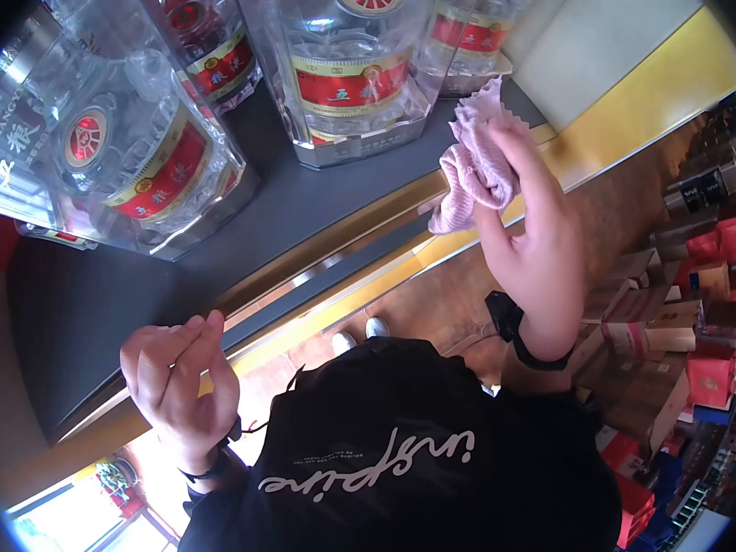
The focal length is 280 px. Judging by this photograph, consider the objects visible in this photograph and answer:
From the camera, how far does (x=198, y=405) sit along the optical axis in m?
0.161

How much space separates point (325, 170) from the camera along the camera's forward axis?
0.668ft

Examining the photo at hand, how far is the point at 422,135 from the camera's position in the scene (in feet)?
0.693

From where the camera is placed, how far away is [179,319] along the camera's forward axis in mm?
182

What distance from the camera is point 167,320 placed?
0.181 metres

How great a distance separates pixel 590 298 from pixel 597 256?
362 millimetres

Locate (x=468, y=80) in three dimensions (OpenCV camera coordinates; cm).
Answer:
(8.8, -17.3, 19.5)

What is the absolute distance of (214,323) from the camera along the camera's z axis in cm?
17.8

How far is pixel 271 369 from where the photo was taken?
142.5 centimetres

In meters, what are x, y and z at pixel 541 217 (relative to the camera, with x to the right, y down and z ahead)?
(0.120, -0.040, 0.166)

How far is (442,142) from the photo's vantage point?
0.211 meters

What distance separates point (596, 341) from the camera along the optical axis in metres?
1.197

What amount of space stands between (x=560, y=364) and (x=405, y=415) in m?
0.174

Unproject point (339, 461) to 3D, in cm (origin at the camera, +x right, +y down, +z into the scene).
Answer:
(-2.7, 17.8, 22.9)
